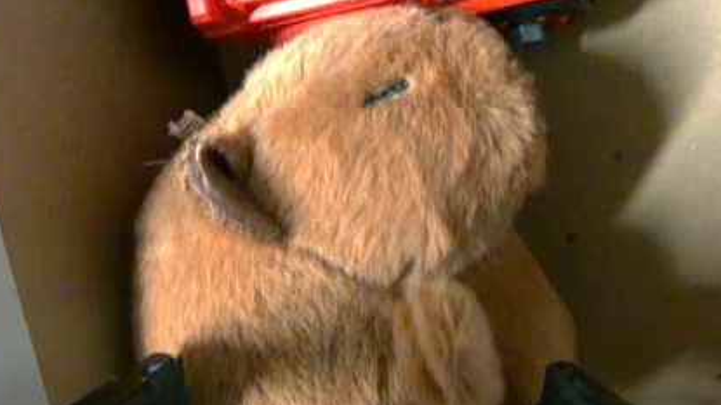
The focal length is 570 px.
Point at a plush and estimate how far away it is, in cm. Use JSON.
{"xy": [350, 216], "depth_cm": 8.8}
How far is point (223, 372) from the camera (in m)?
0.092
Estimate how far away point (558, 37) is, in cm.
14.9
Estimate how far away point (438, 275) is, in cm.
8.9
